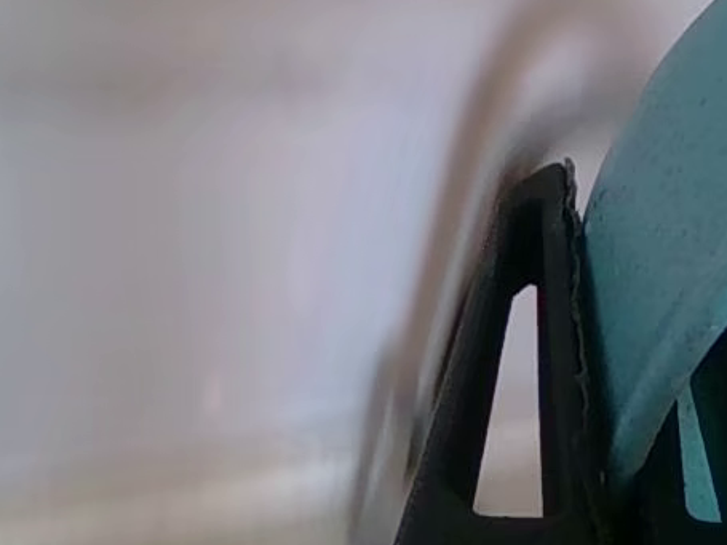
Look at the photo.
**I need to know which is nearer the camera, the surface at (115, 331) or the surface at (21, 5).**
the surface at (21, 5)

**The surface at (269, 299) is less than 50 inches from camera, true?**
yes

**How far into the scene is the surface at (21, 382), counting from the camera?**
19.4 inches

